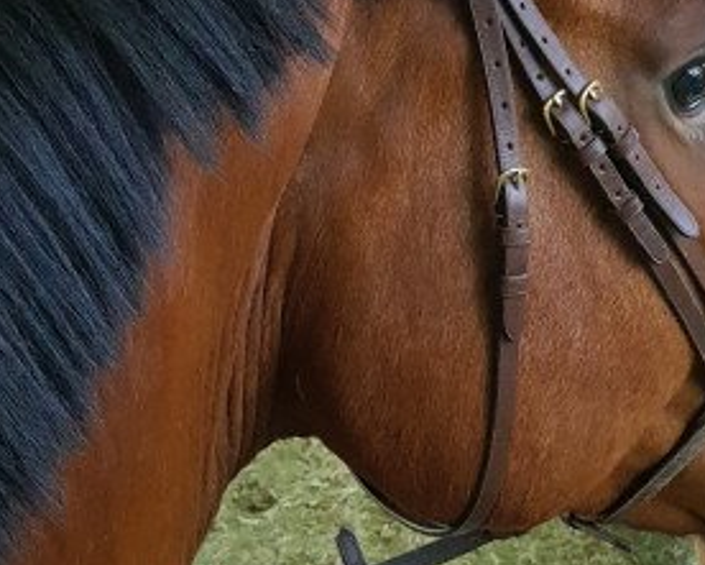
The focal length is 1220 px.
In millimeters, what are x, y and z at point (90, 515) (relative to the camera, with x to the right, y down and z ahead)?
(-202, 180, 990)

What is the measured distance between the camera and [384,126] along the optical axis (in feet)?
3.51

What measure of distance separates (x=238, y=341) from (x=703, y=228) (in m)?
0.47

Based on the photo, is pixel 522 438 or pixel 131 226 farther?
pixel 522 438

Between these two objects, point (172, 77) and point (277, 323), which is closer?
point (172, 77)

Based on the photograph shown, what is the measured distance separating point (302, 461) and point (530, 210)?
8.99 ft

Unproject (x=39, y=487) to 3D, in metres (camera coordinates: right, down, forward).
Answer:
(-0.23, 0.15, 0.93)

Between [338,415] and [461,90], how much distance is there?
0.33 meters

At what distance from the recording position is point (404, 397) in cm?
115

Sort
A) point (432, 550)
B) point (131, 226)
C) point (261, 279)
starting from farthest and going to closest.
1. point (432, 550)
2. point (261, 279)
3. point (131, 226)

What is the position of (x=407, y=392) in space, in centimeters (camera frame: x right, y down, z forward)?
(5, 10, 115)

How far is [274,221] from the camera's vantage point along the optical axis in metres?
1.08

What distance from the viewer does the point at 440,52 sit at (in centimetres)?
107

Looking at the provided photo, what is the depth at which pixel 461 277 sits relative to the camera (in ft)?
3.61

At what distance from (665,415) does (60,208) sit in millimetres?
712

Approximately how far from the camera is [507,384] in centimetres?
115

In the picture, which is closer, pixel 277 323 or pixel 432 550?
pixel 277 323

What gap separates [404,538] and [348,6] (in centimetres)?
254

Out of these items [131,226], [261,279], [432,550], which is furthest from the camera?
[432,550]

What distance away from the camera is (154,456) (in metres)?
1.02

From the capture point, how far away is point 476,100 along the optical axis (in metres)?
1.07

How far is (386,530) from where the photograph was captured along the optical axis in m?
3.41

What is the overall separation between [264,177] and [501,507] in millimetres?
459
